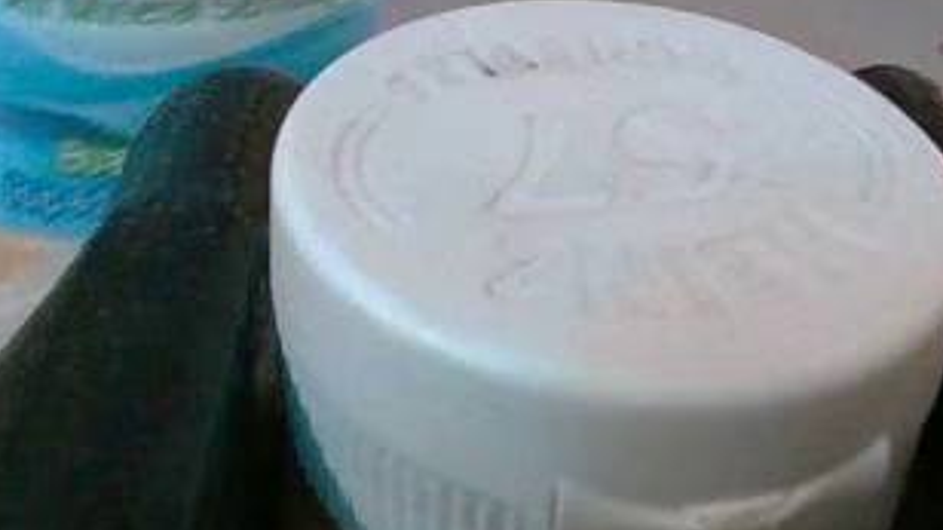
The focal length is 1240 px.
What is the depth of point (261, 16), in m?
0.120
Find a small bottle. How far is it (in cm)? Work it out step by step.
Position in the image: (619, 265)
Edge pixels: (292, 419), (920, 426)
Apparent size = sqrt((920 - 292)^2 + (426 - 419)^2) = 628 px
Real size ≈ 3.1 cm
Distance from the camera = focal length * real size / apparent size = 1240 * 3.1 / 628 = 6.1 cm
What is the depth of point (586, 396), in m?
0.053
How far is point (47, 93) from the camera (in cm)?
11.7
